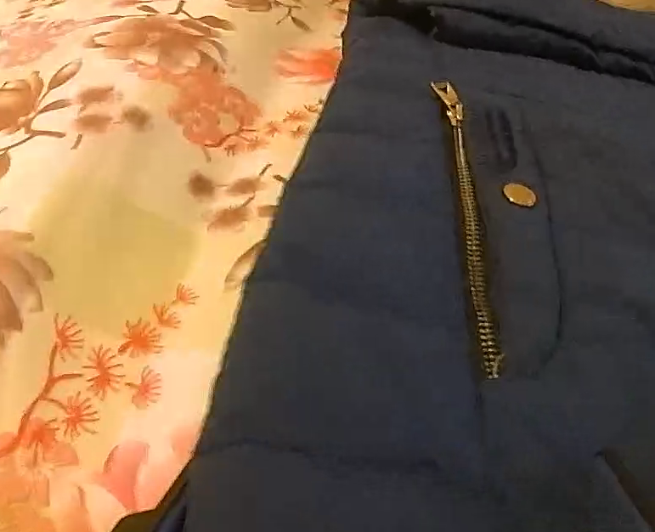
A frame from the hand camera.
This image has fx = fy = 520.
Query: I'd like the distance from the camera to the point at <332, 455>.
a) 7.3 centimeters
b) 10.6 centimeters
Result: b)
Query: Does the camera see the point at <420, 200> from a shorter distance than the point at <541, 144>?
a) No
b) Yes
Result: b)
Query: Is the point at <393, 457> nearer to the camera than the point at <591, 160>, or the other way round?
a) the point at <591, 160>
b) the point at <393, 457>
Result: b)
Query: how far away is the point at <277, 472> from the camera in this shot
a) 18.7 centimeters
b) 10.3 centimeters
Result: b)
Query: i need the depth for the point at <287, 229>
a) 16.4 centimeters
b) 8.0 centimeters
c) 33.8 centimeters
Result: a)
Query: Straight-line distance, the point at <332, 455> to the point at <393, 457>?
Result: 1.3 centimeters.
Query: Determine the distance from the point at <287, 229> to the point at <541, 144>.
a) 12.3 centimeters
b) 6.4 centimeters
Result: a)
